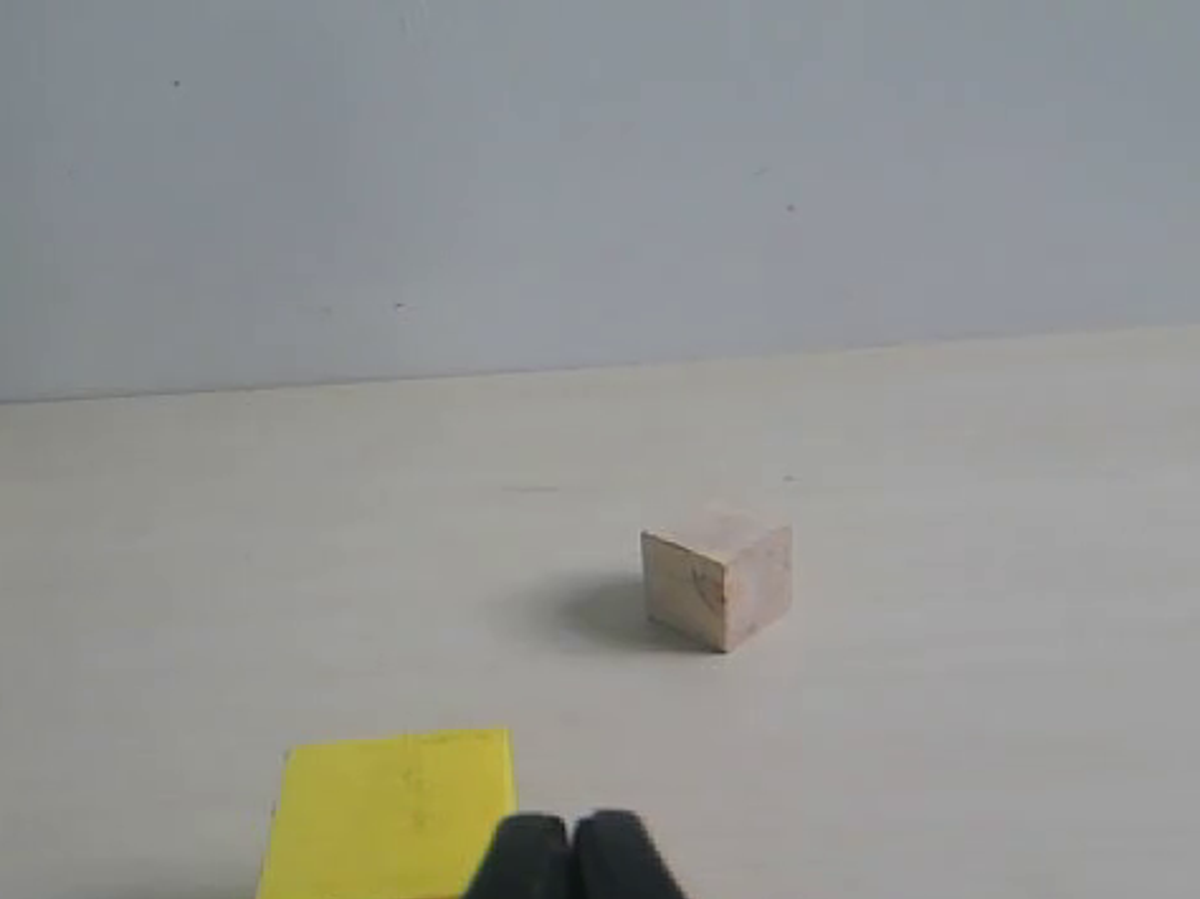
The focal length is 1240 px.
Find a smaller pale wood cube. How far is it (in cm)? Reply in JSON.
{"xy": [715, 568], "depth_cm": 43.9}
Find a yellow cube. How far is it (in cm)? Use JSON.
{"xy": [388, 821], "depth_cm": 31.0}
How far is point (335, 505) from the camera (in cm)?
58.0
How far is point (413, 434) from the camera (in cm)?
63.8
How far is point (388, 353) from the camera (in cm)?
69.4
